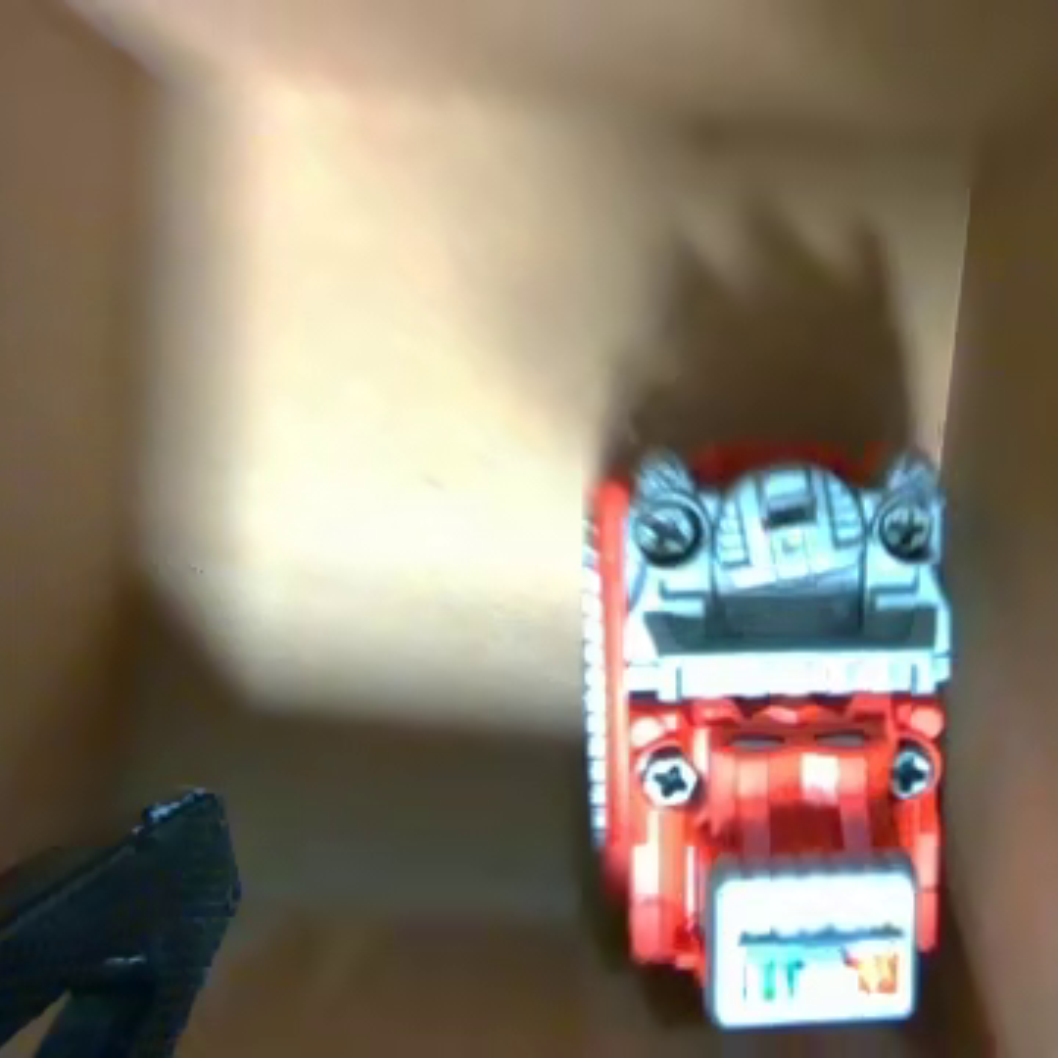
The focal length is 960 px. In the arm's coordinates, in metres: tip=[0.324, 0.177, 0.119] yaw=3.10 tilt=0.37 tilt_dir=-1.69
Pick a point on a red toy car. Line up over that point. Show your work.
Red toy car: pixel (768, 794)
Spot straight below the gripper: (656, 710)
Error right in the picture ≈ 0.019 m
Error up in the picture ≈ -0.013 m
Picture right, in the arm's axes = (cos(yaw), sin(yaw)) = (cos(3.10), sin(3.10)) = (-0.999, 0.042)
Picture up, in the arm's axes = (-sin(yaw), cos(yaw)) = (-0.042, -0.999)
Move = error right × picture right + error up × picture up = 0.019 × (-0.999, 0.042) + (-0.013) × (-0.042, -0.999) = (-0.018, 0.014) m
New position = tip + move = (0.324, 0.177) + (-0.018, 0.014) = (0.306, 0.191) m
Length of the move = √((-0.018)² + 0.014²) = 0.023 m
Lined up before moving (within 0.02 m)? 0.023 ≥ 0.02, so no
